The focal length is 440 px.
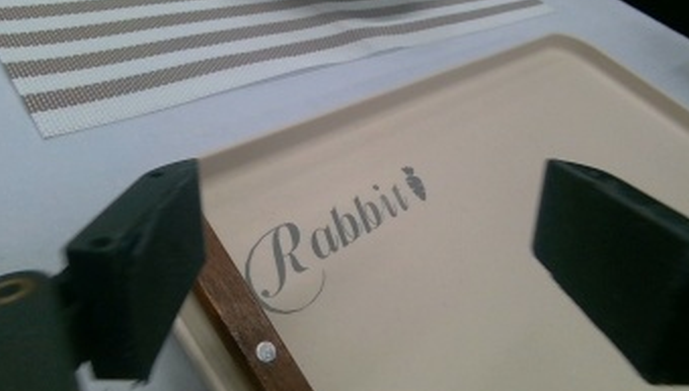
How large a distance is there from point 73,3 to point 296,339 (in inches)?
8.28

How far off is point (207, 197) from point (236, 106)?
6.1 cm

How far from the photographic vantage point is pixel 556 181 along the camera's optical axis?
0.095 meters

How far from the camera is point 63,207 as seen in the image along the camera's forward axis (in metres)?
0.150

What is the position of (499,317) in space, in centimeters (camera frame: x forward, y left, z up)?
(17.7, -6.0, -4.8)

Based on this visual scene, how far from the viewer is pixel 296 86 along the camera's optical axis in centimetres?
23.4

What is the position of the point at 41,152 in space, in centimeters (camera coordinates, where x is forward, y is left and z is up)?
(16.1, 11.5, 1.6)

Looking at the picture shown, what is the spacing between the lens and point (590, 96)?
0.326 m

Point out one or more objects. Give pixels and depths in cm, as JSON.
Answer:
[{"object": "wooden handle", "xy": [244, 321], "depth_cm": 13.0}]

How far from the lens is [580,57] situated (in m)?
0.361

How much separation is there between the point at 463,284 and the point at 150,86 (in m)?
0.165

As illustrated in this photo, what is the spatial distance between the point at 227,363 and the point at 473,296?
0.329 ft

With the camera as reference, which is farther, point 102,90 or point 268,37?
point 268,37

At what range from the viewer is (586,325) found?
189mm

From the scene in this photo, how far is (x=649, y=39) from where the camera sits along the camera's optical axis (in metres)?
0.462

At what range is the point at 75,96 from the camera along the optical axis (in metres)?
0.182

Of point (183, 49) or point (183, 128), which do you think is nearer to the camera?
point (183, 128)

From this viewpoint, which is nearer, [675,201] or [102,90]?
[102,90]
